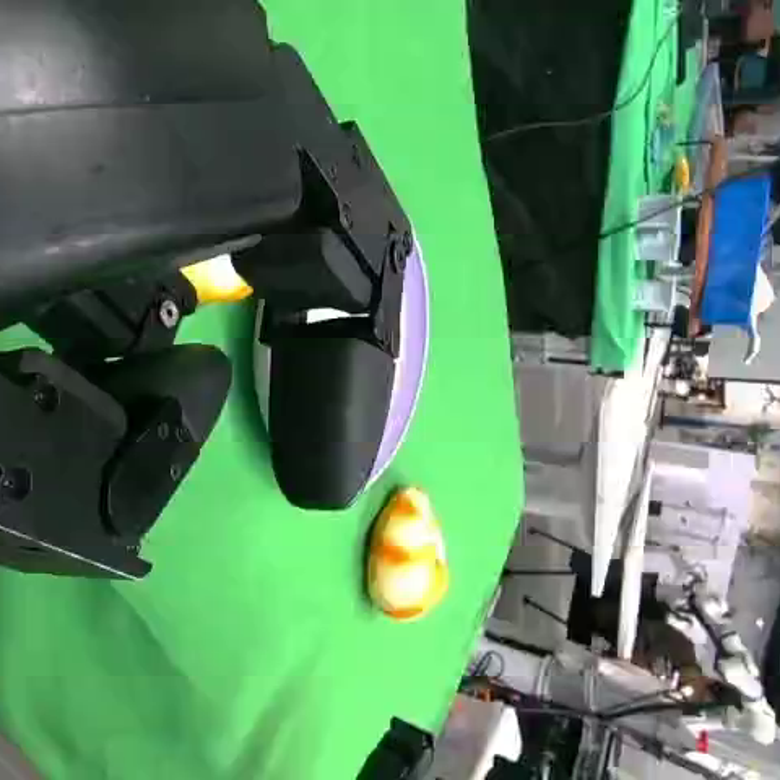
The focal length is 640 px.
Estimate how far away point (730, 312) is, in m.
1.068
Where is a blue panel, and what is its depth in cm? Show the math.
Position in the image: (735, 242)
Opposite edges: (728, 324), (745, 175)
Apparent span = sqrt((745 - 728)^2 + (324 - 175)^2) = 150 px
Physical span: about 24.3 cm
Depth = focal length * physical span / apparent span = 640 * 24.3 / 150 = 103.7 cm
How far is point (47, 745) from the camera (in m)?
0.313
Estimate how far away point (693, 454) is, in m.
3.050
